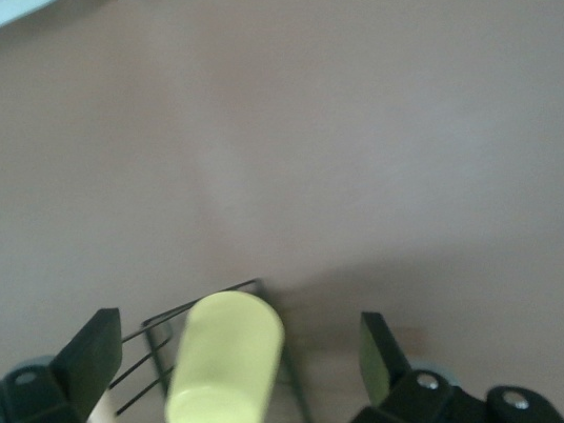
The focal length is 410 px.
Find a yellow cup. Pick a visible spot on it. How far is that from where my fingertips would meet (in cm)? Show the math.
Where the fingertips would meet: at (244, 320), depth: about 16.4 cm
Yellow cup: at (226, 356), depth: about 25.9 cm
Ahead = object depth - fingertip depth = 25.9 - 16.4 = 9.5 cm
Right of the fingertips: about -1.7 cm
Down from the fingertips: about 5.8 cm
Total distance = sqrt(ahead^2 + right^2 + down^2) = sqrt(9.5^2 + (-1.7)^2 + 5.8^2) = 11.3 cm
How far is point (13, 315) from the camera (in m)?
0.464
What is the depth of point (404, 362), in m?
0.117
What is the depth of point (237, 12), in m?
0.425
